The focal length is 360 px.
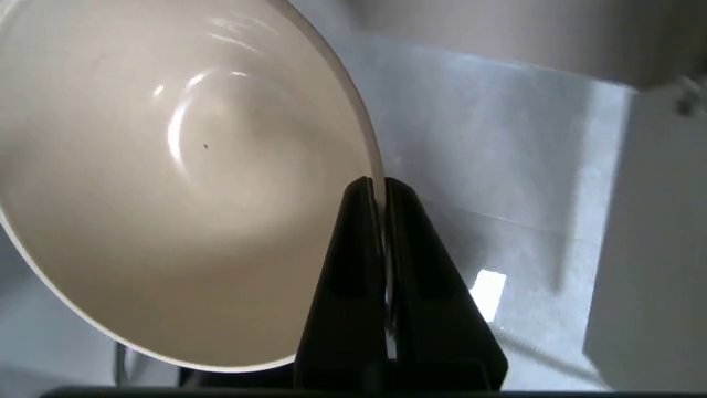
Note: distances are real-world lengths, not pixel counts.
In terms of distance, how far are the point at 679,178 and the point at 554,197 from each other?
23.9cm

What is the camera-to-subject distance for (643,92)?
1.523 ft

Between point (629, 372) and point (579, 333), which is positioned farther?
point (579, 333)

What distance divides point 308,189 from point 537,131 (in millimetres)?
563

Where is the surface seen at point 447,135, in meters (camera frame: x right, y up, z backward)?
(0.170, 0.112, -0.641)

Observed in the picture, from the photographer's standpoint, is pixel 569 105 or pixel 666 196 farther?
pixel 569 105

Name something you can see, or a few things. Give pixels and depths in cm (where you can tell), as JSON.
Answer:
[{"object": "white cabinet panel", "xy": [663, 231], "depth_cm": 40.8}, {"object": "cream bowl", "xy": [189, 166]}, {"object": "grey tiled floor", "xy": [503, 139], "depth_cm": 62.6}]

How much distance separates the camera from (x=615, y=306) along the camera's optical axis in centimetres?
48.1

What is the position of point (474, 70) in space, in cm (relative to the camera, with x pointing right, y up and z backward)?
(20.8, 21.8, -61.2)

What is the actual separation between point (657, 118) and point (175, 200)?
1.748 ft

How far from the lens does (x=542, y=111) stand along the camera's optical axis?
1.983 ft

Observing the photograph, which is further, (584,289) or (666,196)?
(584,289)

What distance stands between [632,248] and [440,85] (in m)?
0.370

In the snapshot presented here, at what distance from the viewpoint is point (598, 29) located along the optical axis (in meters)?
0.492

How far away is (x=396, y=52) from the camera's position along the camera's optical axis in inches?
24.68

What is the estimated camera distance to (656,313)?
1.335 ft

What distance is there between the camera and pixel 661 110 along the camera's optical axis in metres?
0.429

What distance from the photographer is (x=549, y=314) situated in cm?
68.6
